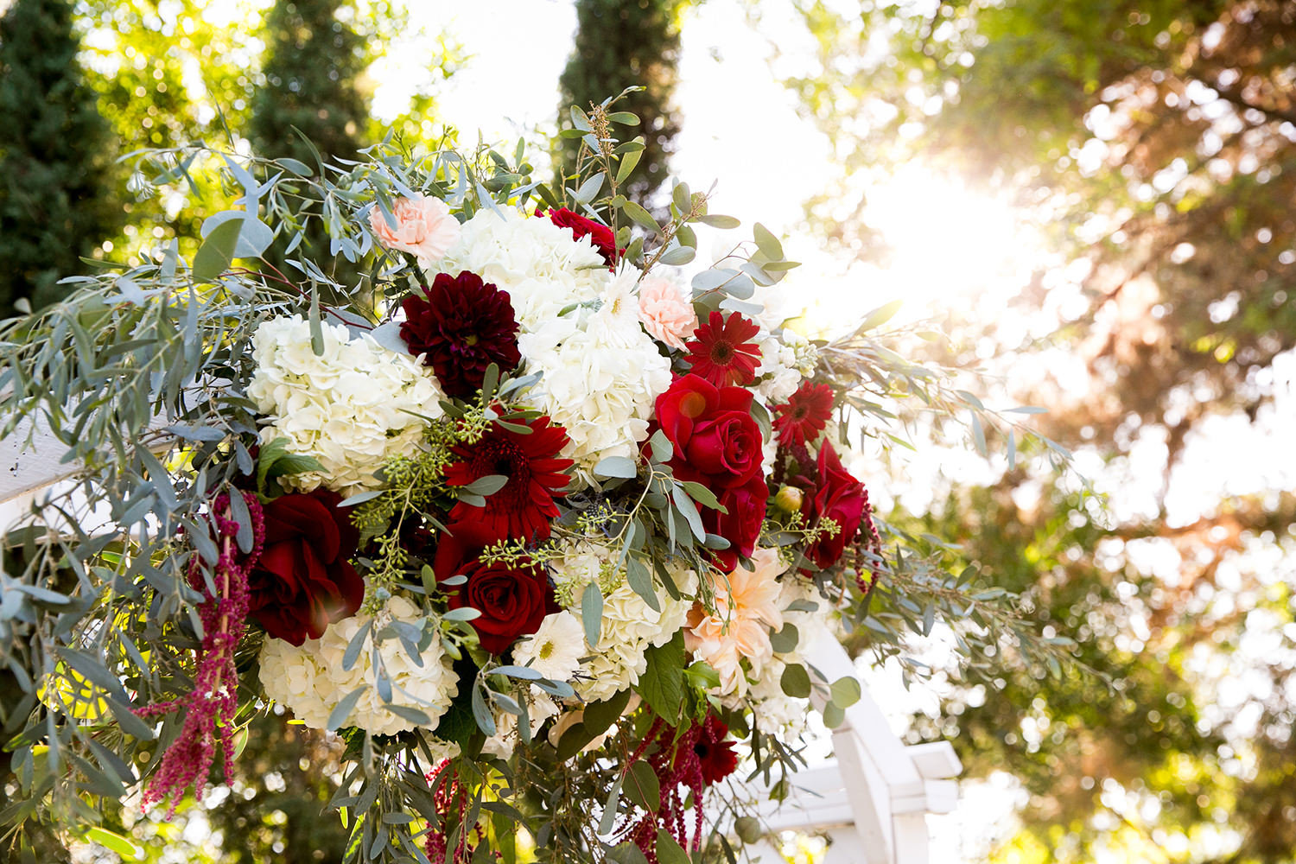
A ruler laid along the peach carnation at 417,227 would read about 6.1 cm.
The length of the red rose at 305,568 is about 9.4 cm.
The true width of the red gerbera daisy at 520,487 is 8.8 cm.
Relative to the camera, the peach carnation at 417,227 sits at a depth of 78.5 cm.
